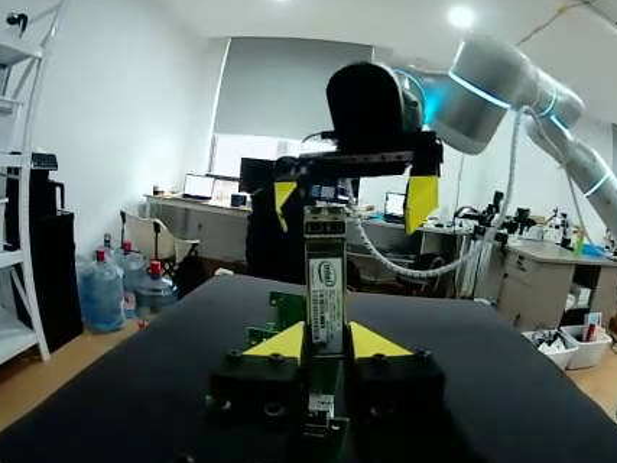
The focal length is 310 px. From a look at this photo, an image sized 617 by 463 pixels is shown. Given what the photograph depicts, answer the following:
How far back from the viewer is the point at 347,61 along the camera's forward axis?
9.366ft

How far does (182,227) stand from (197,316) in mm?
2955

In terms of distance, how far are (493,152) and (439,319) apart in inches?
114.82

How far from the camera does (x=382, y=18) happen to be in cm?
220.0

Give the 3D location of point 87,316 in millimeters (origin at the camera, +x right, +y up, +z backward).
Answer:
(-1335, -531, -1428)

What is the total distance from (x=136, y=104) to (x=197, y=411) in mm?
2633

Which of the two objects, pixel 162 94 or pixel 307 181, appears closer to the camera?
pixel 307 181

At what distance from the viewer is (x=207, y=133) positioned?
10.340ft

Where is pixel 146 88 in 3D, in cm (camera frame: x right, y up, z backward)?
(-146.2, 122.6, -220.8)

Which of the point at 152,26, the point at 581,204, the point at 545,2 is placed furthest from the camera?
the point at 581,204

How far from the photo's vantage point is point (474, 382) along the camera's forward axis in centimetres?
35.3

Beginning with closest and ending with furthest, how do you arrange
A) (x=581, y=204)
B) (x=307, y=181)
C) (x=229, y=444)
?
(x=229, y=444) < (x=307, y=181) < (x=581, y=204)

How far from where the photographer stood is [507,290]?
179.7 centimetres

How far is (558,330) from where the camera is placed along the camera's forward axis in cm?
150.5

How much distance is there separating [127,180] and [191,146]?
1.106m

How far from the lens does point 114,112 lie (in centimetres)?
189.9

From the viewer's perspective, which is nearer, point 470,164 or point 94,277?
point 94,277

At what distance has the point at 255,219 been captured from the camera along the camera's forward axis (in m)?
1.863

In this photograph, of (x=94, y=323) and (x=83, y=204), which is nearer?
(x=94, y=323)

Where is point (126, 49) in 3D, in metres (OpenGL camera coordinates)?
(-1.503, 1.415, -1.801)

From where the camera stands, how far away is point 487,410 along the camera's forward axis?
0.287m

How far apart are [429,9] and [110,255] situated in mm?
3058

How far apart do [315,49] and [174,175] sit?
2.034m
